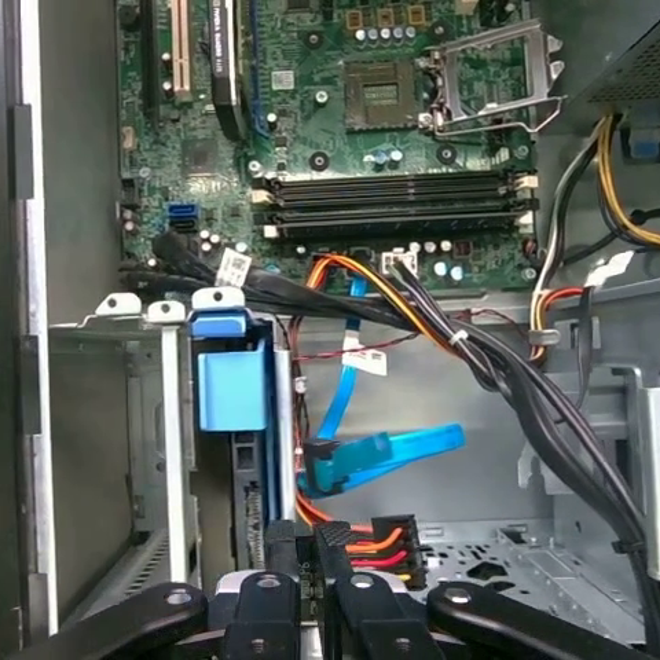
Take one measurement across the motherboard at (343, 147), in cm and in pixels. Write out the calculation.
Physical span: about 24.3 cm
Opposite edges: (120, 147), (532, 147)
Span in pixels = 532 - 120 = 412 px
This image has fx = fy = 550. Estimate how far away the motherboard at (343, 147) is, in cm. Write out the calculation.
Depth = focal length * physical span / span in pixels = 550 * 24.3 / 412 = 32.4 cm
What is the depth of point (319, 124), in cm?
32.4
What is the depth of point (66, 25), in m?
0.244
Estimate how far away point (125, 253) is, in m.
0.320
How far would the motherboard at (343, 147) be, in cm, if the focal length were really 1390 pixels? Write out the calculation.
Depth = focal length * physical span / span in pixels = 1390 * 24.3 / 412 = 82.0 cm
